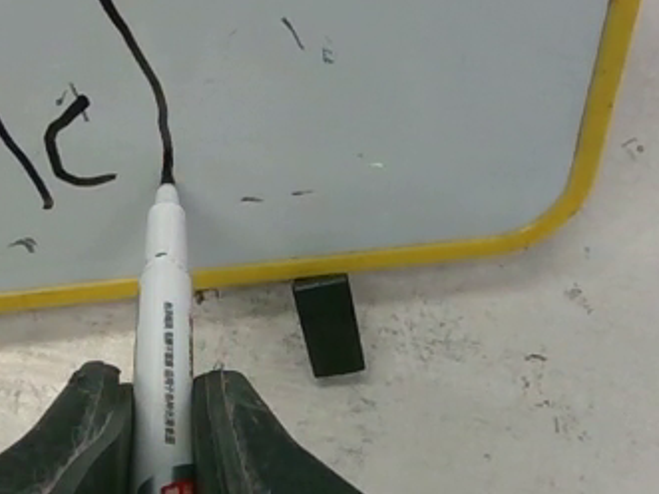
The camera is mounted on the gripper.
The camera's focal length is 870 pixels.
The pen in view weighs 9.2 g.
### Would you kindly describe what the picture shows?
A gripper with dark fingers holds a white marker against a yellow-edged whiteboard with black strokes on it, lying on a pale, scuffed surface.

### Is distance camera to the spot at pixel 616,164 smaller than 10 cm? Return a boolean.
False

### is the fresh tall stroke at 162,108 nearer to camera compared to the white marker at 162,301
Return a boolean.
False

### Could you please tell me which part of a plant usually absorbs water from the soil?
The roots

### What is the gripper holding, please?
A white marker

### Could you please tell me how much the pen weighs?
The pen weighs 9.2 g.

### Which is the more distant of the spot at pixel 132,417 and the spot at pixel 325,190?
The spot at pixel 325,190.

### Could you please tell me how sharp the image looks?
Slightly soft and grainy

